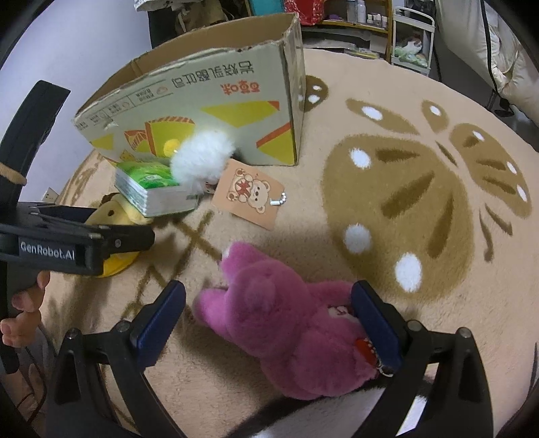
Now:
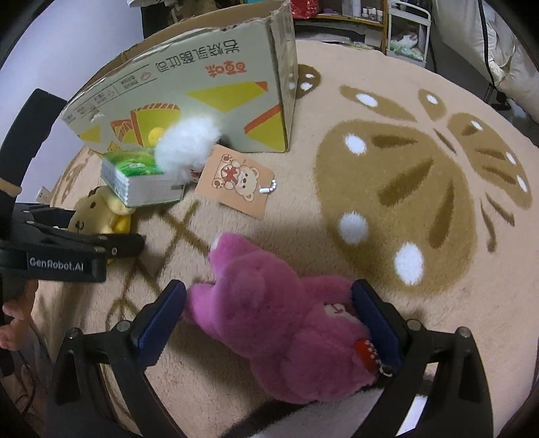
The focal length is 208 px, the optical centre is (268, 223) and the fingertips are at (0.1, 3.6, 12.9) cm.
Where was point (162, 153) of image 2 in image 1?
[179, 165]
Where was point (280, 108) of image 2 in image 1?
[290, 126]
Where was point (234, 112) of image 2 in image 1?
[247, 128]
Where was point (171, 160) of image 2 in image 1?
[188, 173]
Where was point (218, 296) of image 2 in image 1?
[230, 300]
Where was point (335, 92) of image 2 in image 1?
[341, 106]
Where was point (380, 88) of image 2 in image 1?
[385, 100]
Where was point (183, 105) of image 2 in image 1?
[198, 119]
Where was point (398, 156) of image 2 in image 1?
[400, 170]
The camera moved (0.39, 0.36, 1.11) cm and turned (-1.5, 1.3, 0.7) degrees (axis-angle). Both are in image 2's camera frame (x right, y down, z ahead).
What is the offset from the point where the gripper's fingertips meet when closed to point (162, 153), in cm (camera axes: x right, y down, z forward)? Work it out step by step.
Same point in image 1: (179, 165)
Lens distortion: too large to triangulate
Depth by eye ≈ 12.7 cm
Right of the camera ≈ -7.5 cm
Down from the camera ≈ -5.0 cm
From the fingertips = (right, down, depth) - fingertips = (-7.5, -5.0, 12.7) - (0.1, 3.6, 12.9) = (-7.6, -8.6, -0.2) cm
Between the fingers? no
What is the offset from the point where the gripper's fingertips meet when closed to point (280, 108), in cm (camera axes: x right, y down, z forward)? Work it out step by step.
Same point in image 1: (290, 126)
Lens distortion: too large to triangulate
Depth by eye ≈ 12.5 cm
Right of the camera ≈ 0.8 cm
Down from the camera ≈ -7.7 cm
From the fingertips = (right, down, depth) - fingertips = (0.8, -7.7, 12.5) - (0.1, 3.6, 12.9) = (0.7, -11.3, -0.4) cm
Between the fingers? no
